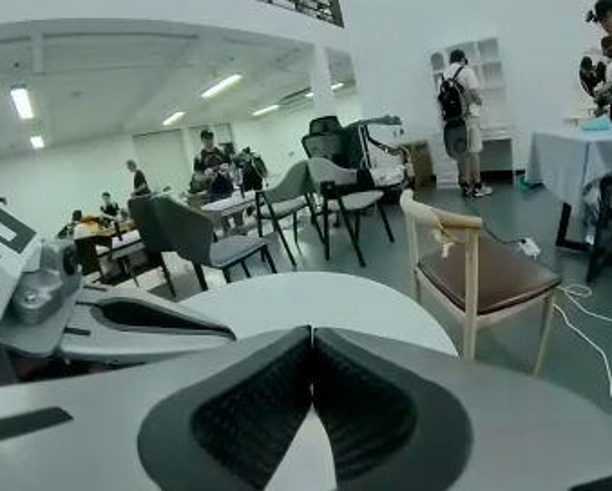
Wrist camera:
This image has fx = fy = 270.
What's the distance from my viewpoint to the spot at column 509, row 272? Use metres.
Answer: 0.77 metres
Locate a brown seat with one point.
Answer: column 497, row 278
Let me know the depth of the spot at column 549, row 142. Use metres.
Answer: 1.15 metres
